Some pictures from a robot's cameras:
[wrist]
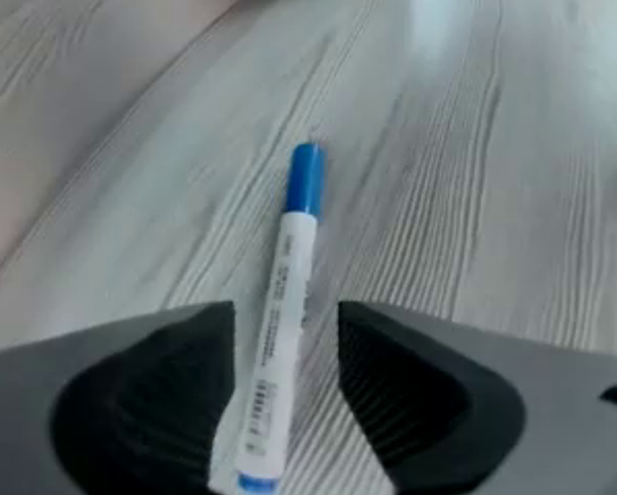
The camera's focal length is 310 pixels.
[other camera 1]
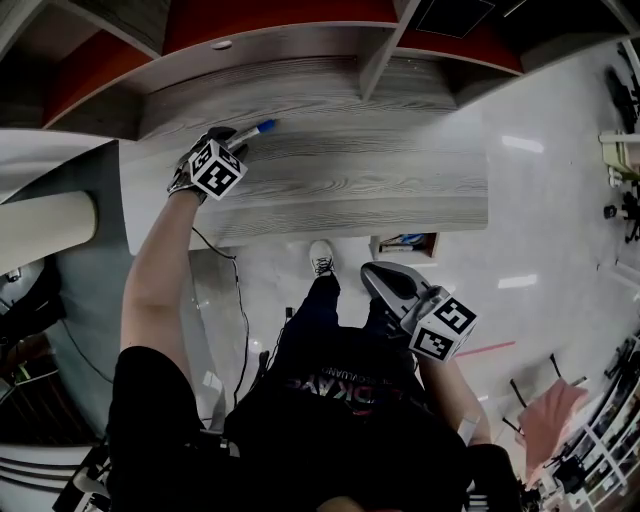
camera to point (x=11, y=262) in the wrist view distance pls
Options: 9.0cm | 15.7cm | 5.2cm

15.7cm

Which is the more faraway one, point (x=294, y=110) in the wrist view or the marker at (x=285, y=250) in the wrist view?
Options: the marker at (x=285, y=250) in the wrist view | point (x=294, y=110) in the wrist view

point (x=294, y=110) in the wrist view

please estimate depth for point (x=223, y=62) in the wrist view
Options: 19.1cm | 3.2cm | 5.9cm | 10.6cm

19.1cm

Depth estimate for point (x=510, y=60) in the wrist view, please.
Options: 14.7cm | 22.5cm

14.7cm

